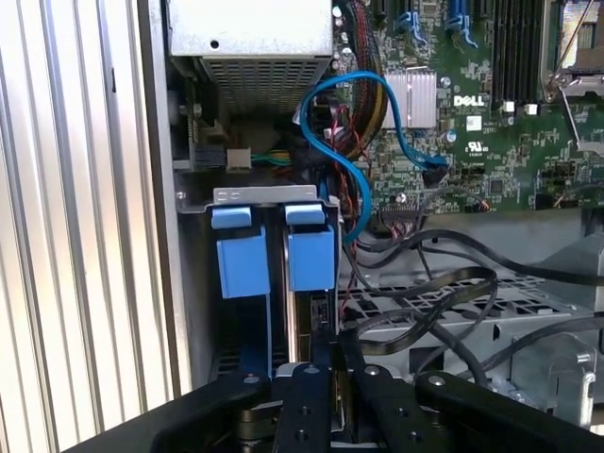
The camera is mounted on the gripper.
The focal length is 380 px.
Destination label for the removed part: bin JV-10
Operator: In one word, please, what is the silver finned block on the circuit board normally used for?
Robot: Cooling
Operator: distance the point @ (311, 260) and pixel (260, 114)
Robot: 14.8 centimetres
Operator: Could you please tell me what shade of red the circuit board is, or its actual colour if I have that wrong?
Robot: Green
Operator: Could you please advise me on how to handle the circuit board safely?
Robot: Hold its edges, avoid static
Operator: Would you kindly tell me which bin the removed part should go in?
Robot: Bin JV-10
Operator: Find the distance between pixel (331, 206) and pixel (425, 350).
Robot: 13.5 centimetres
